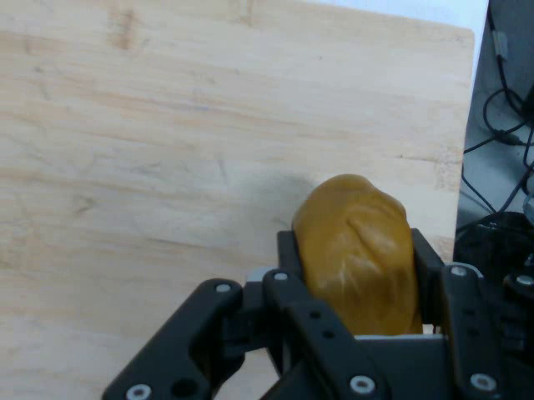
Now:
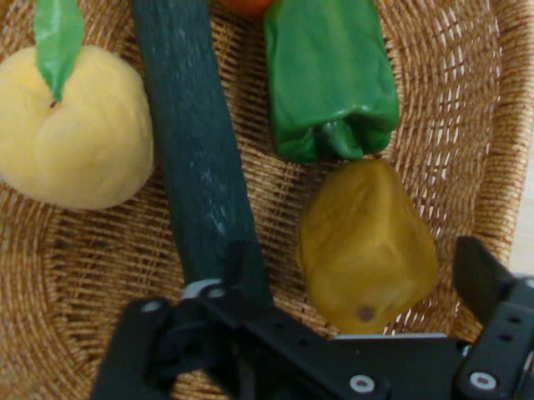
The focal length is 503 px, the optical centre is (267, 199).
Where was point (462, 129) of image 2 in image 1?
out of view
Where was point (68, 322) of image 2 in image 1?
out of view
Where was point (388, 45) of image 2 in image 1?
out of view
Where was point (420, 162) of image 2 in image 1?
out of view
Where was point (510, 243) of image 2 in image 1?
out of view
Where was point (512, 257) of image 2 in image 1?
out of view
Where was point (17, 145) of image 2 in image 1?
out of view
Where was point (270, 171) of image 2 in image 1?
out of view
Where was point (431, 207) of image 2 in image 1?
out of view
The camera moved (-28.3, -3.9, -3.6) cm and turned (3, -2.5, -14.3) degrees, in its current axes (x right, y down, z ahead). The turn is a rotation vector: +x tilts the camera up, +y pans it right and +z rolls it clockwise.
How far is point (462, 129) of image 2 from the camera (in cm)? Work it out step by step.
Match in image 1: out of view, so can't triangulate
Depth: about 27.1 cm
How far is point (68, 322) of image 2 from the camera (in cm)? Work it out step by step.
Match in image 1: out of view, so can't triangulate
Depth: about 26.9 cm
